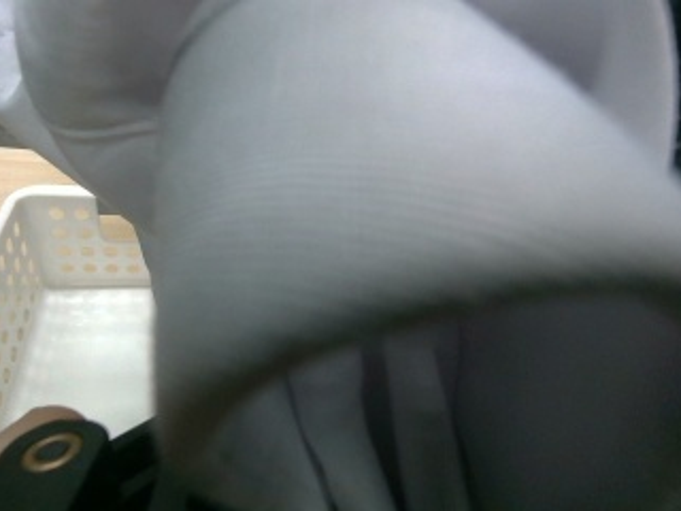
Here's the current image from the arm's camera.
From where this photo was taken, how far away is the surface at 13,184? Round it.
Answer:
37 centimetres
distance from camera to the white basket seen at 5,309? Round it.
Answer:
24 centimetres
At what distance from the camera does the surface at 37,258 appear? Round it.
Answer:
29 centimetres
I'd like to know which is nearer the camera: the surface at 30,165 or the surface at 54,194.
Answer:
the surface at 54,194
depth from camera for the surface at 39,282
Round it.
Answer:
29 centimetres
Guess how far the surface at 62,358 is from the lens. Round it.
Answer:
27 centimetres
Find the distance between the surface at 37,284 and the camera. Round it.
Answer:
29 centimetres
